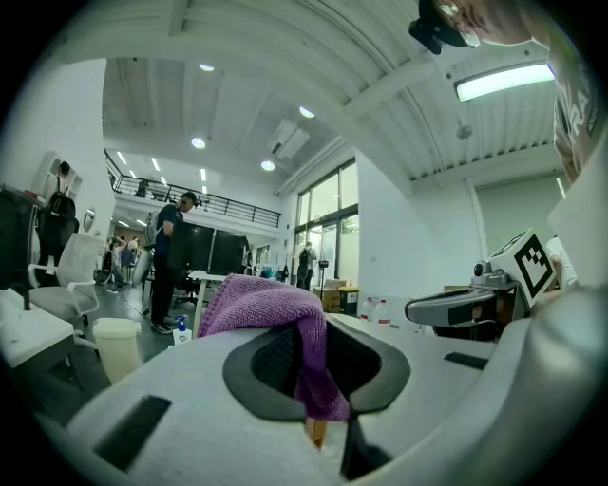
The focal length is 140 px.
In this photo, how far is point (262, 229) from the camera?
20.899ft

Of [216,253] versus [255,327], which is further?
[216,253]

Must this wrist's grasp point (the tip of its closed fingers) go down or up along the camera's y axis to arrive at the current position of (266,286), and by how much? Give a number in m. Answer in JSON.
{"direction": "up", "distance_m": 0.022}

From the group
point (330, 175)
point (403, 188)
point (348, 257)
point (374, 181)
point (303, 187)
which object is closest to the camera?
point (403, 188)

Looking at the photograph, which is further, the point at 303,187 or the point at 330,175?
the point at 303,187

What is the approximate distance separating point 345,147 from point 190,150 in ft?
19.53

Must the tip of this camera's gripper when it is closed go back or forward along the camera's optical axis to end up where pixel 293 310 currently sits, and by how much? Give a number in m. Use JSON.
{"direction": "back", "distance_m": 0.029}

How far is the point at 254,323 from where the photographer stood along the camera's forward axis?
0.07 meters

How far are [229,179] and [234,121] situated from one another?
2.50 m

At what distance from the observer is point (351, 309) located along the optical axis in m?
2.85

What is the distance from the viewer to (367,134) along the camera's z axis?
140.8cm

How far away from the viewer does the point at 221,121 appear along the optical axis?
3.76 metres

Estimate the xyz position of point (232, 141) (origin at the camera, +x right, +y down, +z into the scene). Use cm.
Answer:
(-311.1, -407.5, 470.1)

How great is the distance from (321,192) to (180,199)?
15.524 feet

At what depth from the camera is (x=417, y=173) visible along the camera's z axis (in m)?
2.13

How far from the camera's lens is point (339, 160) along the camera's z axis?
4.66 metres

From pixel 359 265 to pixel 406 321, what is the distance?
172.2cm

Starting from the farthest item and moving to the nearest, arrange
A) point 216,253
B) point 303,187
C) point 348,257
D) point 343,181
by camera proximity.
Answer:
point 303,187 > point 343,181 > point 348,257 > point 216,253

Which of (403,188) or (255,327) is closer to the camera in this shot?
(255,327)

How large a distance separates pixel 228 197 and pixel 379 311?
669.1 centimetres

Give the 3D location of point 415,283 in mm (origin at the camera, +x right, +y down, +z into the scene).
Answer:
(1869, 725, 2133)

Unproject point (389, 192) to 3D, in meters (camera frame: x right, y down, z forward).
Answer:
(1.781, -1.106, 2.830)

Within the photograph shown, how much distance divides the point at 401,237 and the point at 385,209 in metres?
0.75

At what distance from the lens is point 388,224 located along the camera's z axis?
9.134 ft

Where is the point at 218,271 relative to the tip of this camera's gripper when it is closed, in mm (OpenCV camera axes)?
(-968, 254, 1257)

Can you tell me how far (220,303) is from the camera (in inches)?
3.43

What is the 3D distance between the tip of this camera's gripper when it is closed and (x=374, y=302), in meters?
2.29
